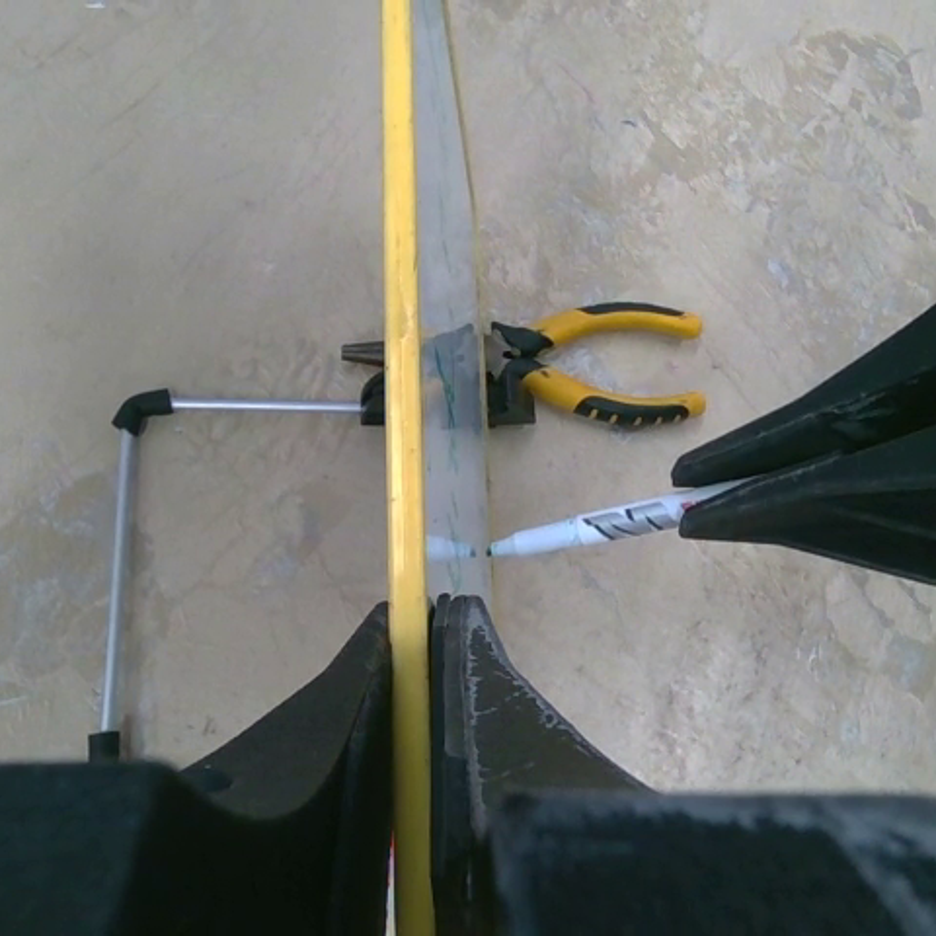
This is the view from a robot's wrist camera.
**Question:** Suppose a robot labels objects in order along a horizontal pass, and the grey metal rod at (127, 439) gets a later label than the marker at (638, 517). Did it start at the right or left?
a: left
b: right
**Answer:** b: right

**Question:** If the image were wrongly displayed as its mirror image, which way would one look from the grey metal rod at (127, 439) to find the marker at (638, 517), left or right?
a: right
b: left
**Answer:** b: left

